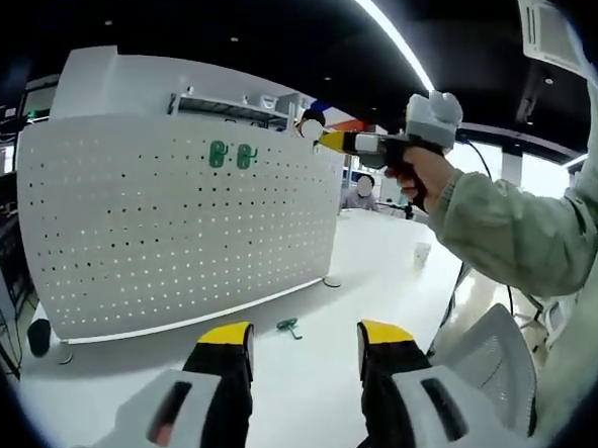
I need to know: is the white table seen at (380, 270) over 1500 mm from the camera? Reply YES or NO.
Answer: NO
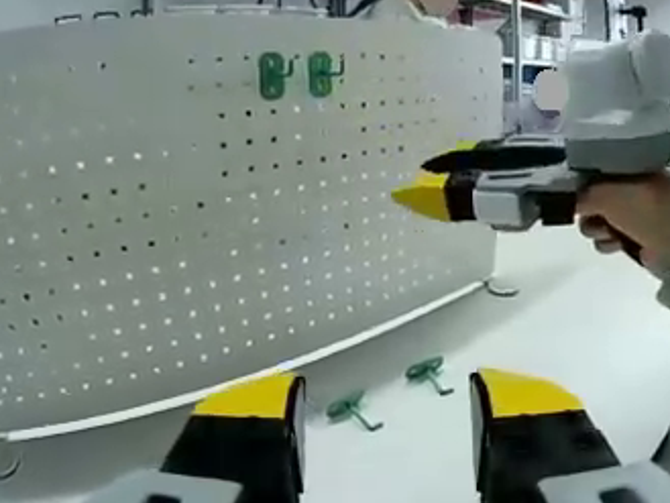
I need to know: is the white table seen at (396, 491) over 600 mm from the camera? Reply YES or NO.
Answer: NO
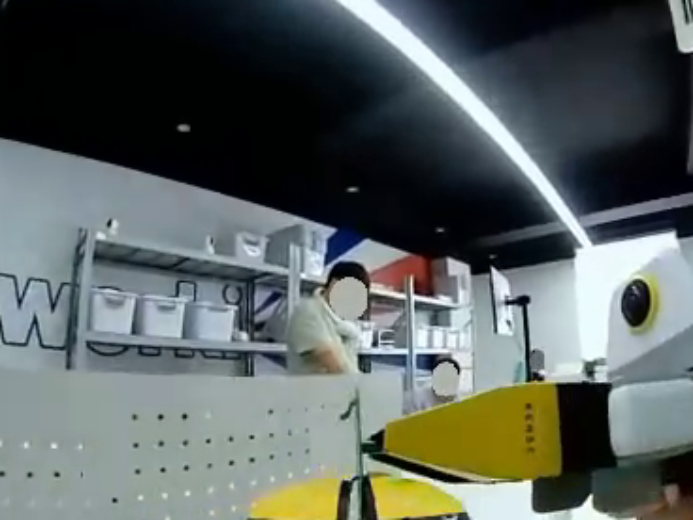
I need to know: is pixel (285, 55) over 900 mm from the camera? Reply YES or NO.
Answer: YES
